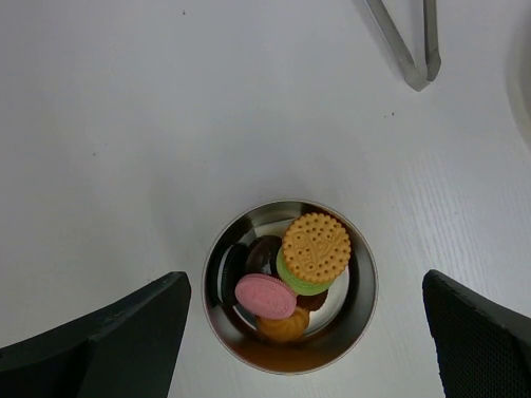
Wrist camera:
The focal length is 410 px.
width of the food at pixel (317, 243) in scene (cm): 4.5
